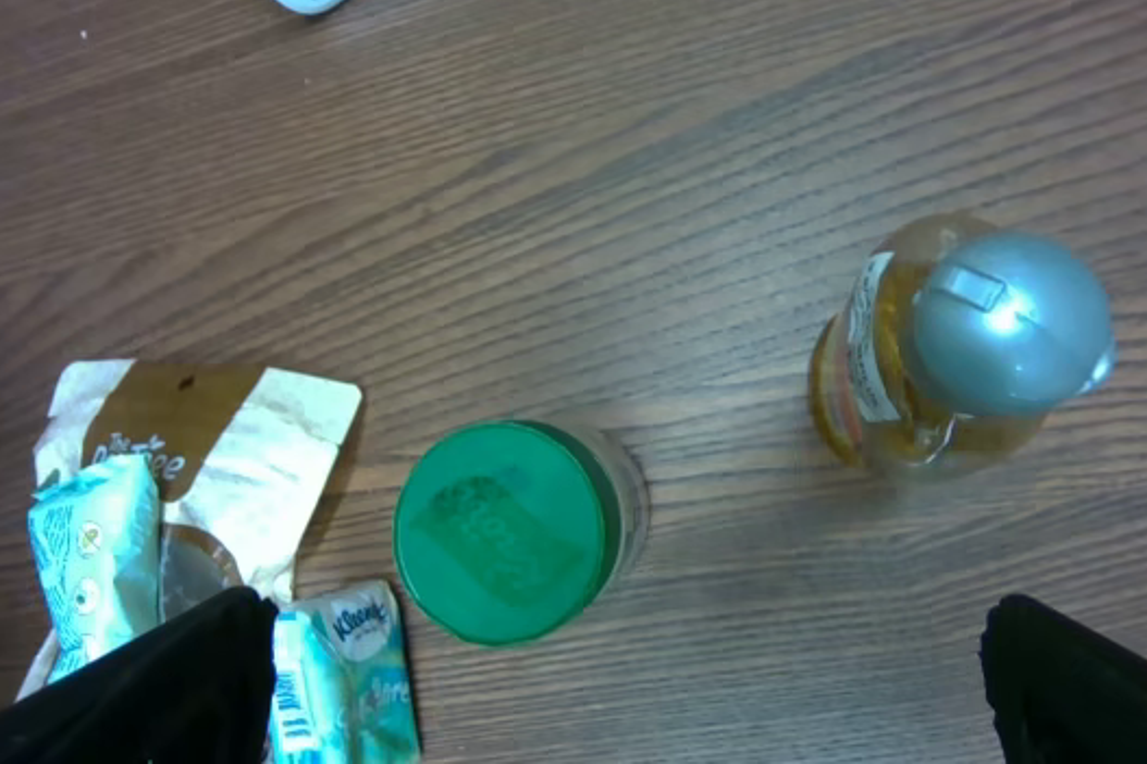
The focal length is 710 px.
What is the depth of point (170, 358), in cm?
32.3
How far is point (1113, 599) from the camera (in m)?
0.25
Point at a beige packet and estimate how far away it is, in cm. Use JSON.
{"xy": [240, 427], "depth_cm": 28.2}
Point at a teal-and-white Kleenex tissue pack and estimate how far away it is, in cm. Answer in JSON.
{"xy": [340, 701], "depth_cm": 24.7}
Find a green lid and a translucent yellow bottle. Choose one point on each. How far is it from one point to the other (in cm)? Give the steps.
Green lid: at (506, 525), depth ~ 20.3 cm
Translucent yellow bottle: at (965, 340), depth ~ 11.5 cm
Offset in the image plane ~ 10.5 cm
Depth offset = 20.3 - 11.5 = 8.8 cm
Straight-line distance = sqrt(offset in the image plane**2 + depth offset**2) = sqrt(10.5**2 + 8.8**2) = 13.7 cm
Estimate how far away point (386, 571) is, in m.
0.30
